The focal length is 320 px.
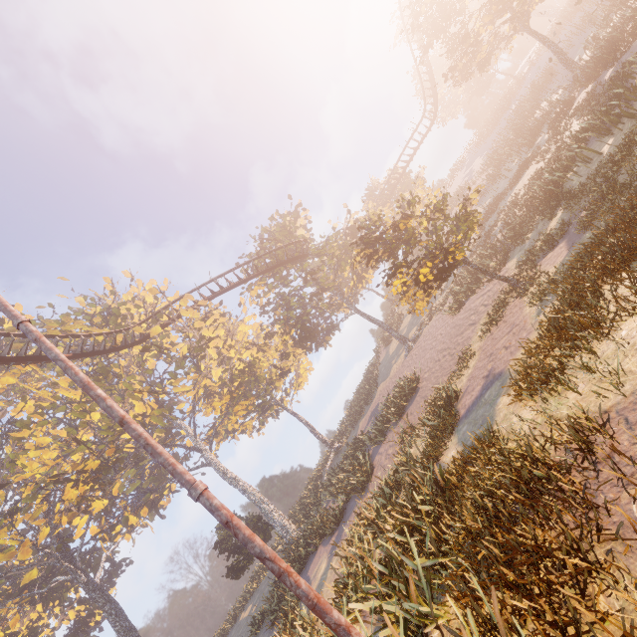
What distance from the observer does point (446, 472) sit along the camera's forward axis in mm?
7777

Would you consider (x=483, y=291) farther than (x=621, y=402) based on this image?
Yes

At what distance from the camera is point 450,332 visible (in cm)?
1988

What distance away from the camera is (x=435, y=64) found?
61.6 metres

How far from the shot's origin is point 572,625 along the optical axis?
321 cm

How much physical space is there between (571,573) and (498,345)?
9.82 metres

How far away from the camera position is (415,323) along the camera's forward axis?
34250 millimetres

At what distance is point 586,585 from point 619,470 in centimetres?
135

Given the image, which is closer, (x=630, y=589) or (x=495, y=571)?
(x=630, y=589)

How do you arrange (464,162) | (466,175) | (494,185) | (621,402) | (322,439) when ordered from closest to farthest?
(621,402), (494,185), (322,439), (466,175), (464,162)

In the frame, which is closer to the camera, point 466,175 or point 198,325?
point 198,325

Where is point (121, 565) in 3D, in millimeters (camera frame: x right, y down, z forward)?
(-23164, 29145, 37531)

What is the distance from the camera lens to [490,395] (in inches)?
372

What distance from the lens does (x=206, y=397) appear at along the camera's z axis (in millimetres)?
39688

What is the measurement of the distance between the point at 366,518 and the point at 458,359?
349 inches

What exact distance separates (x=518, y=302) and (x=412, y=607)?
11905 millimetres

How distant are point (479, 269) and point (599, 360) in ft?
29.4

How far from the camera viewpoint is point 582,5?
34.3 metres

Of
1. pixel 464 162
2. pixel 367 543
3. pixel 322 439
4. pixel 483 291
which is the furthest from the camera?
pixel 464 162

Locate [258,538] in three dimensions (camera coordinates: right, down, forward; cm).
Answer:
(-68, 250, 362)

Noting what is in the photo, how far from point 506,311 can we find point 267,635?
23258 millimetres

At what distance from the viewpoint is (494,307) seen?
15.6m

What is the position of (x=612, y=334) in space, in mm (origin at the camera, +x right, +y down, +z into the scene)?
(5137, 287, 5562)
